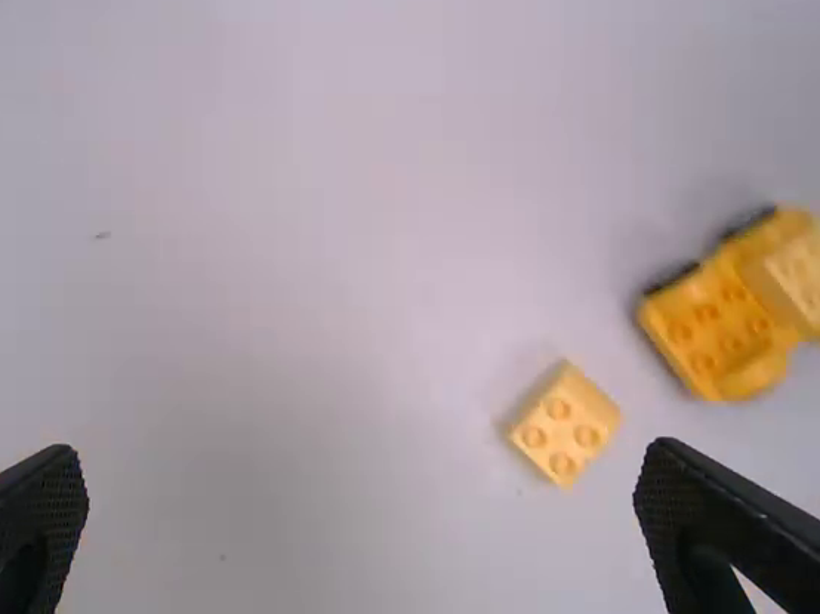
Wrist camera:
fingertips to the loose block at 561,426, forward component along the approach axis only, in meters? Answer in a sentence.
Ignoring sideways offset, the loose block at 561,426 is ahead of the fingertips along the approach axis by 0.122 m.
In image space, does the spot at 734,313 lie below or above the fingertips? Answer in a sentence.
The spot at 734,313 appears above the fingertips in the camera image.
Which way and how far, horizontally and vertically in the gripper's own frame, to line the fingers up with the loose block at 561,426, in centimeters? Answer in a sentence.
The alignment correction needed for the loose block at 561,426 in the gripper's own frame is 8.6 cm right and 10.0 cm down.
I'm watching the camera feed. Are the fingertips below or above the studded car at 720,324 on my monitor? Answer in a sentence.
The fingertips appear below the studded car at 720,324 in the image.
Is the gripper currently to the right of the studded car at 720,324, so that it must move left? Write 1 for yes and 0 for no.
0
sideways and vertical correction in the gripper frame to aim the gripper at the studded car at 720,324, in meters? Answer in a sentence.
The in-plane displacement from the gripper axis to the studded car at 720,324 amounts to 0.159 m right and 0.064 m down.
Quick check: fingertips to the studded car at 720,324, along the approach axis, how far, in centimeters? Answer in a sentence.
Along the tool axis, the studded car at 720,324 sits beyond the tool tip by 14.7 cm.
